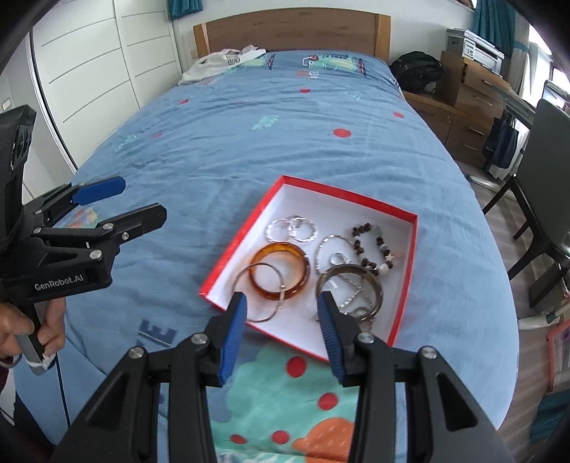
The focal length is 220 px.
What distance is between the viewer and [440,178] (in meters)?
0.35

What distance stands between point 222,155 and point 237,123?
168 millimetres

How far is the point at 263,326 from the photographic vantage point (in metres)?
0.23

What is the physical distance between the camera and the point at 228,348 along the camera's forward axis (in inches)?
3.03

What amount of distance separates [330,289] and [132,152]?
0.66 meters

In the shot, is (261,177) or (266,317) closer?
(266,317)

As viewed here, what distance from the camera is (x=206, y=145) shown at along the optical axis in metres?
0.46

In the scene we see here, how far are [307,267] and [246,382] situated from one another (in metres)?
0.15

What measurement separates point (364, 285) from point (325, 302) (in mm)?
159

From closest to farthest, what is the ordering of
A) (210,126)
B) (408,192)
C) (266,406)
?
(266,406)
(408,192)
(210,126)

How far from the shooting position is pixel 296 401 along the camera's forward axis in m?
0.17

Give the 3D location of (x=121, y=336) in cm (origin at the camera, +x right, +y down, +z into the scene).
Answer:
(-22.4, 13.6, 22.3)

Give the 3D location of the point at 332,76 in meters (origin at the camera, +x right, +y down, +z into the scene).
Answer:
(0.258, -0.834, 0.863)

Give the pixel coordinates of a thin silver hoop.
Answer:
(249, 285)

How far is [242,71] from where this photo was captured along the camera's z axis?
101.4 centimetres

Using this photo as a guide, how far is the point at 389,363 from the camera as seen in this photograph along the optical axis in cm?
6.0

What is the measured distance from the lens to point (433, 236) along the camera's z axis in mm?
266

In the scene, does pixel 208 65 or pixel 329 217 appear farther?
pixel 208 65
